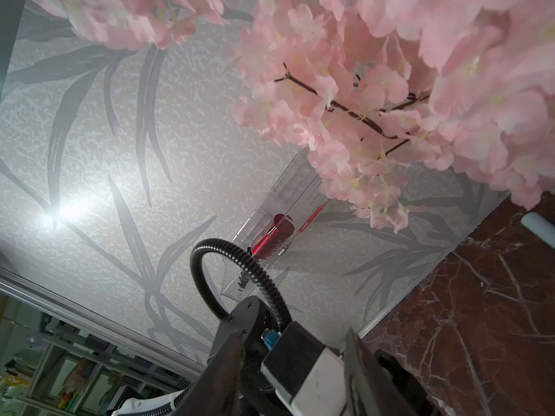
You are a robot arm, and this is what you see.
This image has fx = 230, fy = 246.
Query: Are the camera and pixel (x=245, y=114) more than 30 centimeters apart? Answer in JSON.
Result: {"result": false}
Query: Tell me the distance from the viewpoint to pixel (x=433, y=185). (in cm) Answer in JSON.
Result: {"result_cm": 52.8}
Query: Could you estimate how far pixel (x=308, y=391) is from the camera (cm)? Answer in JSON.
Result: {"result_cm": 10.7}
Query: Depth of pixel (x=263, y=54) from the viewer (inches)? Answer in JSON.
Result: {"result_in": 8.8}
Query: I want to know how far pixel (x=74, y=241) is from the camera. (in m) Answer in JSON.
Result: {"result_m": 0.607}
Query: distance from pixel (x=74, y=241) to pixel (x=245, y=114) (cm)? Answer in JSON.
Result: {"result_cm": 64.8}
